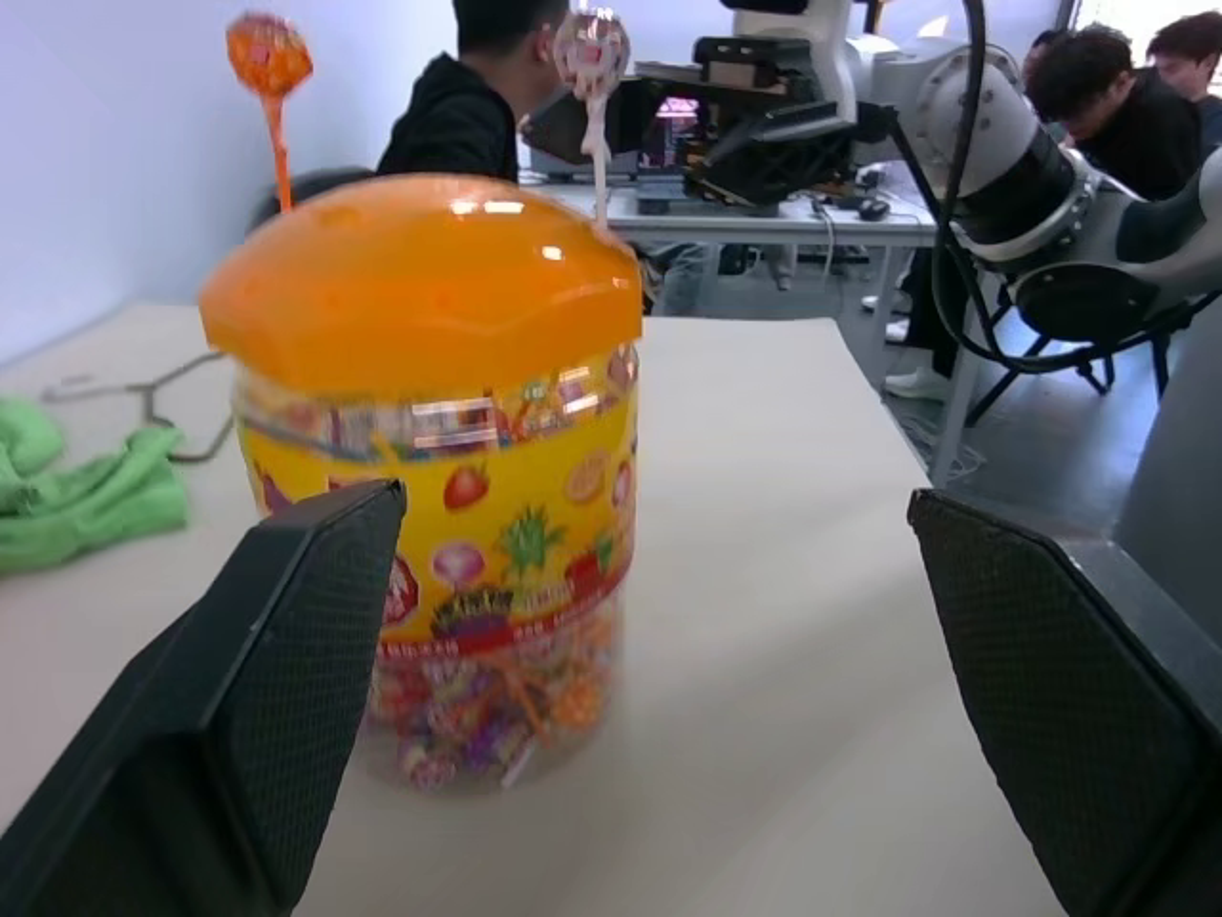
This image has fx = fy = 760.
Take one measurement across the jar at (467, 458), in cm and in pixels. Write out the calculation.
True span ≈ 20.8 cm
Edges: (387, 179), (555, 761)
Apparent span = √((555 - 387)² + (761 - 179)²) = 606 px
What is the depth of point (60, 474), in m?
0.451
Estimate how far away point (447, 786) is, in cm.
28.1
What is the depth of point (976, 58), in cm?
30.7
